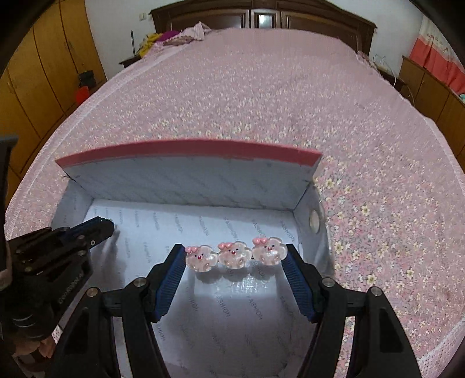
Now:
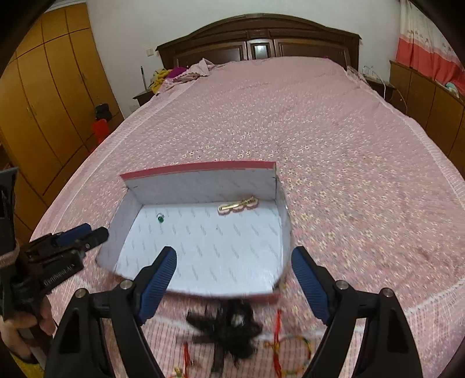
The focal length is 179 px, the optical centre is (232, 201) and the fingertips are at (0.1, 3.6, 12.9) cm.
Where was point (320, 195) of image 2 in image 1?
[362, 212]
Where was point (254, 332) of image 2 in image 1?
out of view
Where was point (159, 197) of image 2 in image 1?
[112, 191]
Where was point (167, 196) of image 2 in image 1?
[123, 191]
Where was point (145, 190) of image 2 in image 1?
[92, 180]
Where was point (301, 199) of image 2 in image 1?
[334, 215]
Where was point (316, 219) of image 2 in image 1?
[353, 252]
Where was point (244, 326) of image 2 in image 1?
out of view
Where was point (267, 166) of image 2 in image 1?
[303, 161]
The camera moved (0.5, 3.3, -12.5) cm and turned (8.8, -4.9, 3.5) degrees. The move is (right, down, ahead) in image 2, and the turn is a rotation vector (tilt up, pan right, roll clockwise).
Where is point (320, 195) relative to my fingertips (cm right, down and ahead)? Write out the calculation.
Same point in image 1: (362, 212)
Lens distortion: too large to triangulate
Depth by eye: about 26.4 cm
Right of the camera: about 14.1 cm
Down from the camera: about -1.1 cm
Offset = (right, down, depth) - fingertips = (14.1, -1.1, 26.4) - (0.1, 3.6, 12.9) = (14.0, -4.7, 13.5) cm
Between the fingers? no
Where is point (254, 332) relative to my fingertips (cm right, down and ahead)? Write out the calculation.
Same point in image 1: out of view, so can't triangulate
Depth by eye: about 14.6 cm
Right of the camera: about 2.2 cm
Down from the camera: about 13.3 cm
Offset = (right, down, depth) - fingertips = (2.2, 13.3, 14.6) - (0.1, 3.6, 12.9) = (2.1, 9.7, 1.7) cm
Between the fingers? no
